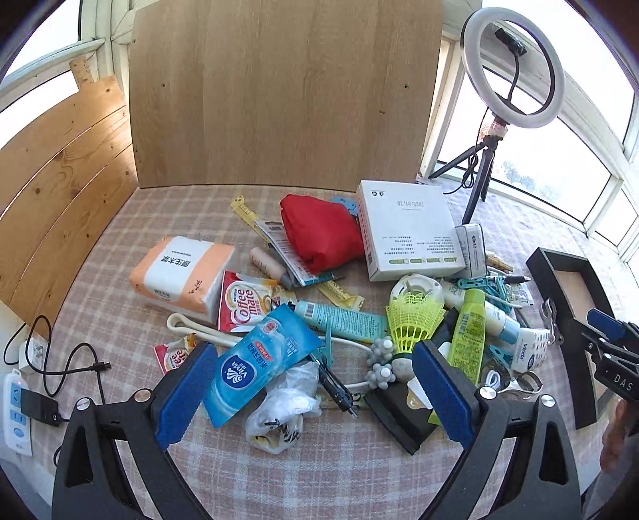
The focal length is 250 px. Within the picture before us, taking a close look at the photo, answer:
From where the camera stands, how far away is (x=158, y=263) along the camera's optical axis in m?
0.241

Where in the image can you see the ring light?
[512,67]

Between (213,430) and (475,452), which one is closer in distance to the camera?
(475,452)

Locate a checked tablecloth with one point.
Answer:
(100, 280)

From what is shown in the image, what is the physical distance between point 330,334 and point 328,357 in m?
0.027

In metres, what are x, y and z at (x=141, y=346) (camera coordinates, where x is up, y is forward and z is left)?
(-0.091, 0.226, 0.210)

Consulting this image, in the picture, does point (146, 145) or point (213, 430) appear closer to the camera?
point (213, 430)

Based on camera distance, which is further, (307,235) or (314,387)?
(307,235)

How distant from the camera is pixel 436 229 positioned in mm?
303

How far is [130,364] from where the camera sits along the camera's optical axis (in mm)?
210

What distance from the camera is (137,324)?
0.789ft

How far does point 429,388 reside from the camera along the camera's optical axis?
81 mm

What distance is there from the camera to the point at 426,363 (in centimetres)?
8.7

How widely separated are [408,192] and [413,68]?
0.225 metres

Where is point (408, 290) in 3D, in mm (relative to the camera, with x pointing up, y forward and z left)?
(-26, 280, -108)

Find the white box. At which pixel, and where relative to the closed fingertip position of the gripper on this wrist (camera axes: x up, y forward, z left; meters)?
(407, 228), offset (0.087, 0.168, -0.115)

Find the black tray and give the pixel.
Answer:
(559, 275)

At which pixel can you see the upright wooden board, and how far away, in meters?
(288, 92), 0.325 meters

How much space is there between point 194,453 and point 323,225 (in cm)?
29.3

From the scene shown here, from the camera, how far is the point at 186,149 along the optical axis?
0.382 metres

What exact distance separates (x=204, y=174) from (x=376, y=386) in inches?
18.05

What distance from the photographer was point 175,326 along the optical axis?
0.238 meters

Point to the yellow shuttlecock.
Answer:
(413,320)
